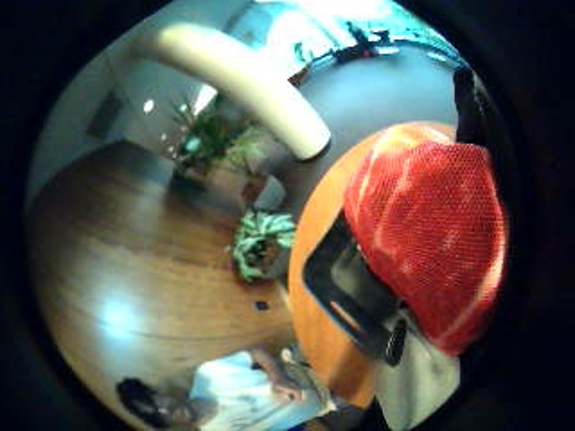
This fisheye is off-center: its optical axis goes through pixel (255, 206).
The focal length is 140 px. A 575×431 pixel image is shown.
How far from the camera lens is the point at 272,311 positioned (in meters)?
0.995

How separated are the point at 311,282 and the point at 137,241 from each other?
119.4 centimetres

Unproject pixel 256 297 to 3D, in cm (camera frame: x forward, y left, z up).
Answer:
(107.4, -0.6, -79.4)

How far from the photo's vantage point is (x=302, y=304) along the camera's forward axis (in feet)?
1.261

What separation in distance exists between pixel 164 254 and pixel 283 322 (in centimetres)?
111.6

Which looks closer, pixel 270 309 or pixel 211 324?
pixel 211 324

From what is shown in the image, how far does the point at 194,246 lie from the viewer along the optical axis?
124.3 cm

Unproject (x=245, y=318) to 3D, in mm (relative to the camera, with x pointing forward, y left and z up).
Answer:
(816, 72, -805)

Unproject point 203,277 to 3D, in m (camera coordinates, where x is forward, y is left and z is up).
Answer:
(0.982, 0.404, -0.563)

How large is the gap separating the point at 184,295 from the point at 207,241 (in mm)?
735

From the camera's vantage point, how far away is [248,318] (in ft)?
2.716

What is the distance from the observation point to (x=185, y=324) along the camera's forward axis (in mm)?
566

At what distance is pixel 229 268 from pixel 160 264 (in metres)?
0.619

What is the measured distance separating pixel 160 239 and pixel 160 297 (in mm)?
561

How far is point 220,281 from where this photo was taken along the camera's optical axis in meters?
1.040

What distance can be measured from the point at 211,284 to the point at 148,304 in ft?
1.630

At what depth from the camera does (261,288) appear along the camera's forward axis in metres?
1.220

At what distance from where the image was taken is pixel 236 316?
796 mm

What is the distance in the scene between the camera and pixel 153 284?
66.2 cm
